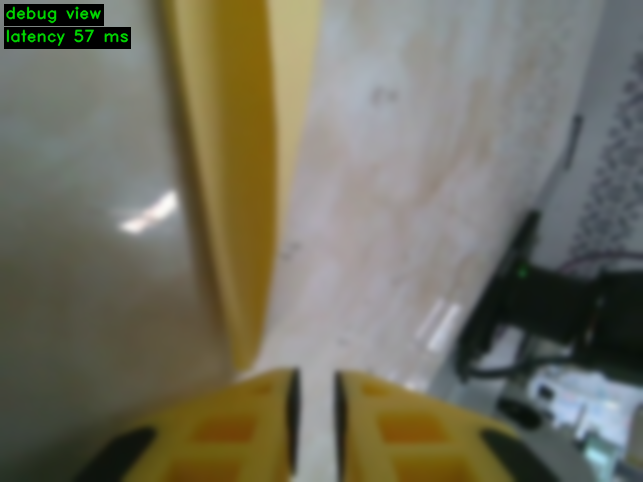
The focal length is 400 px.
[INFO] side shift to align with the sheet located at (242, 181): Left: 14 mm
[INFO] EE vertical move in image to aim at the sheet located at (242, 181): Up
